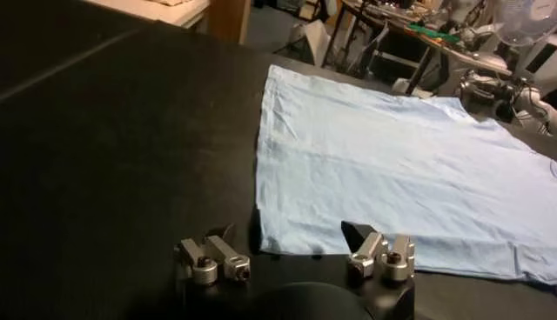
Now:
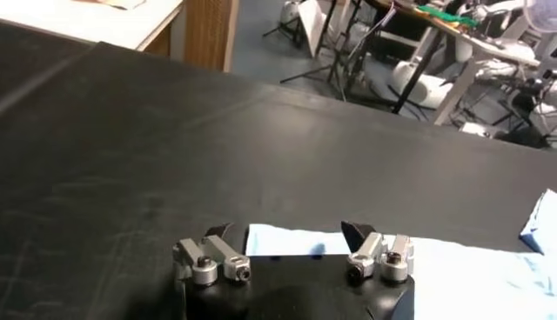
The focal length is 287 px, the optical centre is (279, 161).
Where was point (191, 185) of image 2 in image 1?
[215, 83]
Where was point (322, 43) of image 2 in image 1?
[326, 60]
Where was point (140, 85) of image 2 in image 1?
[184, 42]
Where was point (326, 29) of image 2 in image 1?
[331, 49]
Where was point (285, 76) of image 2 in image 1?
hidden
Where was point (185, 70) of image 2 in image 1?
[211, 39]
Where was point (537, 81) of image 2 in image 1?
[509, 87]
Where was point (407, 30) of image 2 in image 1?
[407, 52]
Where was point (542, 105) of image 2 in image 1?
[520, 113]
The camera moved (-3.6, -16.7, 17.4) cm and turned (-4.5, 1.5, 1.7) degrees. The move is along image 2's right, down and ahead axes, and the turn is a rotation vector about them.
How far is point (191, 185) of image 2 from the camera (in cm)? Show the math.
Match in image 1: (215, 83)
Lens distortion: small
Corrected for the turn = (215, 83) rotated by (4.5, -1.5, -1.7) degrees = (203, 60)
Shift in y = 60 - 185 = -125 px
Pixels from centre = 60 - 161 = -101 px
Depth = (focal length · move down - pixels from centre · move ahead) / shift = (287 · (-16.7) - (-101) · 17.4) / (-125) = (-4792.9 - (-1757.4)) / (-125) = -3035.5 / (-125) = 24.3 cm
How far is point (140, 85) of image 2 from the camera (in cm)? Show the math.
Match in image 1: (184, 42)
Lens distortion: small
Corrected for the turn = (184, 42) rotated by (4.5, -1.5, -1.7) degrees = (168, 17)
Shift in y = 17 - 85 = -68 px
Pixels from centre = 17 - 161 = -144 px
Depth = (focal length · move down - pixels from centre · move ahead) / shift = (287 · (-16.7) - (-144) · 17.4) / (-68) = (-4792.9 - (-2505.6)) / (-68) = -2287.3 / (-68) = 33.6 cm
